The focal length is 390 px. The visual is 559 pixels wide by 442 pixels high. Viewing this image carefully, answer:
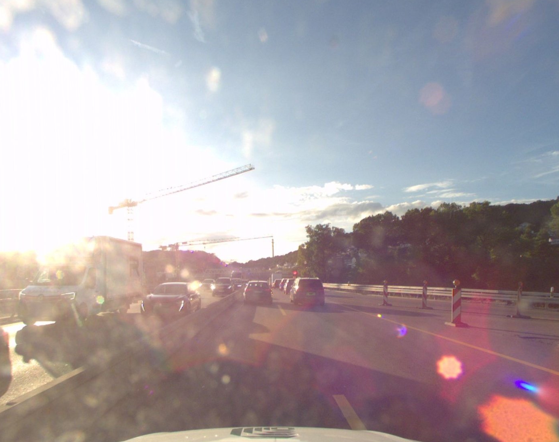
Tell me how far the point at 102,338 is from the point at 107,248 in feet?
21.5

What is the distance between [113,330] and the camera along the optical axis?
1130 centimetres

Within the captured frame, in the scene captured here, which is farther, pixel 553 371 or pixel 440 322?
pixel 440 322

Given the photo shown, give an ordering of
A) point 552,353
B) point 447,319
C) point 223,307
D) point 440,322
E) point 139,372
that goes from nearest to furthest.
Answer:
point 139,372
point 552,353
point 440,322
point 447,319
point 223,307

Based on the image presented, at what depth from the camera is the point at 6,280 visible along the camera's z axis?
30.1m

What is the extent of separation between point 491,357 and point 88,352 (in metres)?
8.01

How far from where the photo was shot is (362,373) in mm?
5998

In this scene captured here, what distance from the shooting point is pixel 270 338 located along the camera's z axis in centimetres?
954

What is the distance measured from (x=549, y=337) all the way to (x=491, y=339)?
184 cm

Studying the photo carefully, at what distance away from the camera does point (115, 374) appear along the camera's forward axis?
15.1 feet

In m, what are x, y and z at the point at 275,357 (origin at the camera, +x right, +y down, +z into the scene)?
(-0.08, 2.58, 7.25)

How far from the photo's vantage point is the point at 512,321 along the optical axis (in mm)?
13643

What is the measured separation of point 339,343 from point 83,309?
9.49 m

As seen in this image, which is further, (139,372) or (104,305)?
(104,305)

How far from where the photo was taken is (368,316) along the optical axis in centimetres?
1542

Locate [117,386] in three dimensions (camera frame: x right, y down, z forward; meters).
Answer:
(-2.04, 2.02, 4.55)

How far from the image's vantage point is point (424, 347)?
27.3 feet

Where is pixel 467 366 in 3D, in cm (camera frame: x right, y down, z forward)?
(314, 242, 648)

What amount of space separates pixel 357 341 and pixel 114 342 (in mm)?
6016

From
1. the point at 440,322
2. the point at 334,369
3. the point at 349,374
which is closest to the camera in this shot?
the point at 349,374

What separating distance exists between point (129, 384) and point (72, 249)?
37.5ft

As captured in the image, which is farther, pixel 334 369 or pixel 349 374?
pixel 334 369

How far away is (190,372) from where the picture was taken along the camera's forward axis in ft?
19.9
